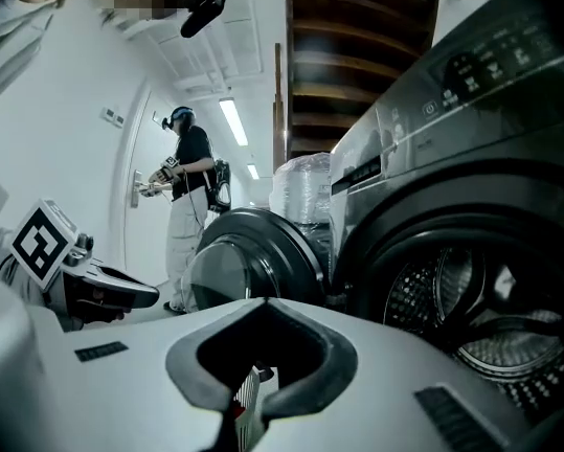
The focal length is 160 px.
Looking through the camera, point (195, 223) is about 0.917 meters away.
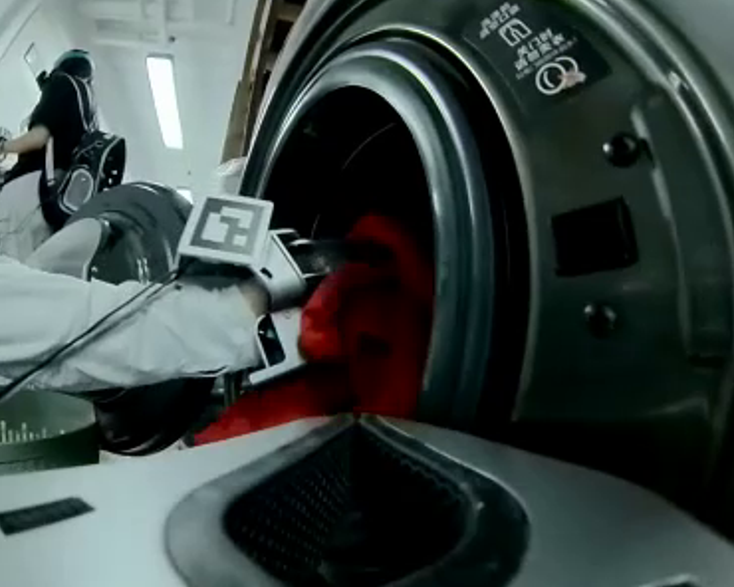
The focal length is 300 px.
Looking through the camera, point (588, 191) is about 0.063 meters away.
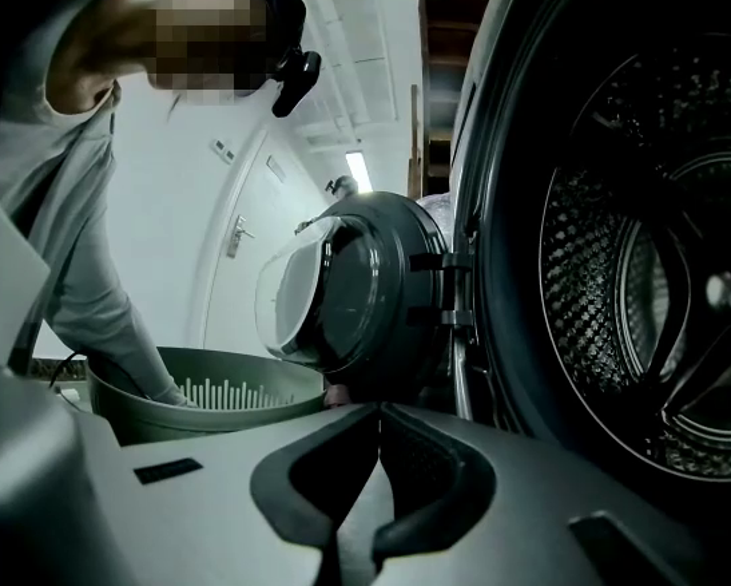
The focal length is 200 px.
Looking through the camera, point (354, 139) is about 1.893 meters away.
